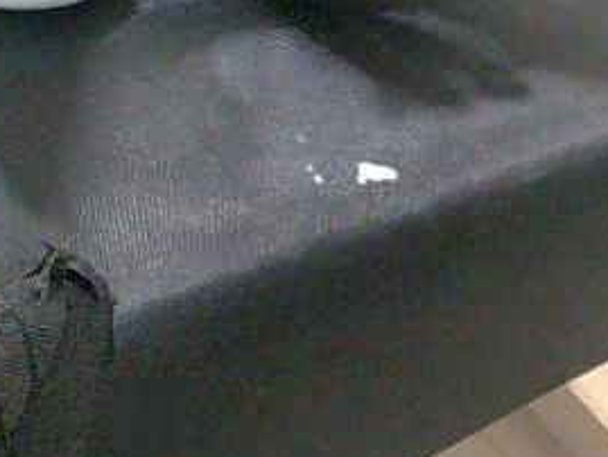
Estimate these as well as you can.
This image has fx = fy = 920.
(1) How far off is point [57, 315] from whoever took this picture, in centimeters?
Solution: 9 centimeters
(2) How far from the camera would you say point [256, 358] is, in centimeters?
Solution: 19 centimeters
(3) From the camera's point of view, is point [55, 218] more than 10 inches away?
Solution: no
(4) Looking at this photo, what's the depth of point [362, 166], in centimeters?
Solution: 20 centimeters
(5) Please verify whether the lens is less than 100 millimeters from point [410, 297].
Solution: no
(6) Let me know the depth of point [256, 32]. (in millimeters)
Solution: 222 millimeters
